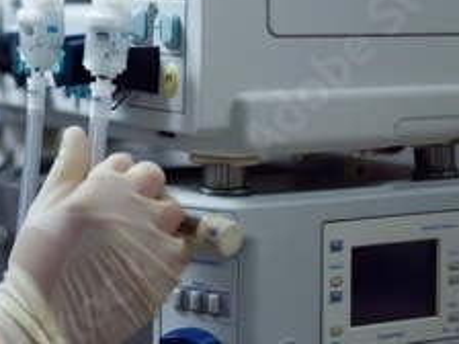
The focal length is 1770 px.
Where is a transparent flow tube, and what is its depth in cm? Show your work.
Position in the image: (31, 144)
Opposite edges: (19, 230), (39, 70)
Size in the image = √((39 - 19)² + (230 - 70)²) = 161 px
True size ≈ 11.1 cm
Distance = focal length × true size / size in the image = 1770 × 11.1 / 161 = 122.0 cm
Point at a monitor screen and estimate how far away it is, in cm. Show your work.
Position in the image: (394, 281)
Opposite edges: (353, 308), (435, 256)
Size in the image = √((435 - 353)² + (308 - 256)²) = 97 px
True size ≈ 6.6 cm
Distance = focal length × true size / size in the image = 1770 × 6.6 / 97 = 120.4 cm
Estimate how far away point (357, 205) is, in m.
1.183
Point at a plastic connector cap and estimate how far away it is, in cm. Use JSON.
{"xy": [107, 31], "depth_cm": 115.9}
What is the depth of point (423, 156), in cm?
127.3
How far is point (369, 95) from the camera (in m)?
1.204
